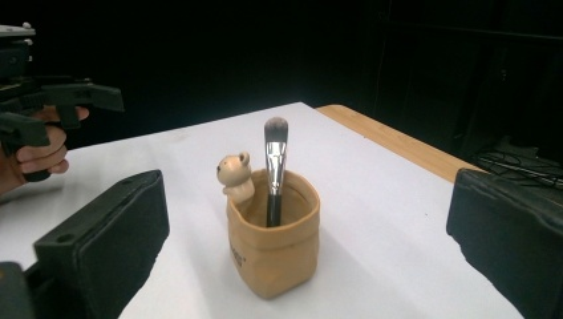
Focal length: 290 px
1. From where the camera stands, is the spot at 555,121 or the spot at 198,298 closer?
The spot at 198,298
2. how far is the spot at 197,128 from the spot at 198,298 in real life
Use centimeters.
35 cm
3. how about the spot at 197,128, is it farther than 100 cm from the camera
No
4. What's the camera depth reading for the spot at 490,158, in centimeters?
168 cm
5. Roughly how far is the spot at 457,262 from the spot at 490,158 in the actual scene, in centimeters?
178 cm
